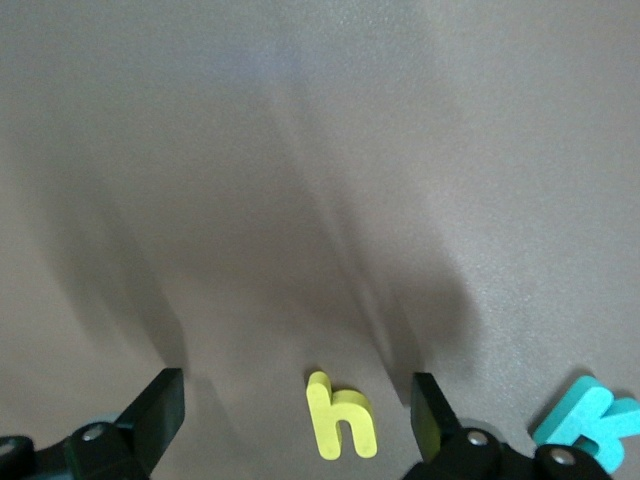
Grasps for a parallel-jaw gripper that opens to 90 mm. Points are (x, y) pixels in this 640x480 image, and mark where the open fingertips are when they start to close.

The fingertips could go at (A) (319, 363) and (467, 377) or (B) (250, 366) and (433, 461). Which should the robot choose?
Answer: B

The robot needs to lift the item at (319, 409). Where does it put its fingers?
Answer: [[285, 412], [402, 413]]

